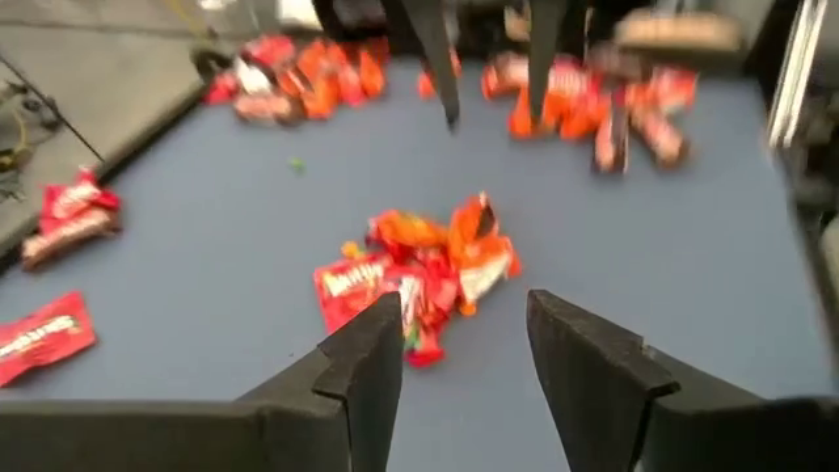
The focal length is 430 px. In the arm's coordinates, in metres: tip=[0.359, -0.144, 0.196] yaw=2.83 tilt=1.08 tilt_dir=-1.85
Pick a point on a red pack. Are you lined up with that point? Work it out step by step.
Red pack: at (54, 333)
Where the gripper would land if lowered vertically: below the image
Error right in the image ≈ -0.342 m
Error up in the image ≈ 0.124 m
Image right, in the arm's axes = (cos(yaw), sin(yaw)) = (cos(2.83), sin(2.83)) = (-0.952, 0.307)
Image up, in the arm's axes = (-sin(yaw), cos(yaw)) = (-0.307, -0.952)
Move = error right × image right + error up × image up = -0.342 × (-0.952, 0.307) + 0.124 × (-0.307, -0.952) = (0.288, -0.223) m
Target = tip + move = (0.359, -0.144) + (0.288, -0.223) = (0.647, -0.367) m
Distance to move = √(0.288² + (-0.223)²) = 0.364 m
Lined up (within 0.02 m)? 0.364 ≥ 0.02, so no
